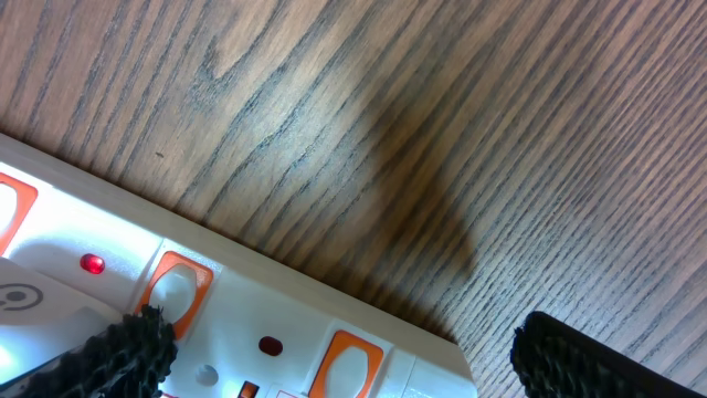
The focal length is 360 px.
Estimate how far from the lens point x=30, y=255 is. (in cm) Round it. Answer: 10
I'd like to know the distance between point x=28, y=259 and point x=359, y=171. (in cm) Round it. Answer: 9
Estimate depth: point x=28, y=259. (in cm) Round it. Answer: 10
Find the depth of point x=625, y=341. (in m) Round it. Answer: 0.12
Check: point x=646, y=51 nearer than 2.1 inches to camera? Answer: Nope
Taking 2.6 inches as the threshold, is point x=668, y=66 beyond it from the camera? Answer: Yep
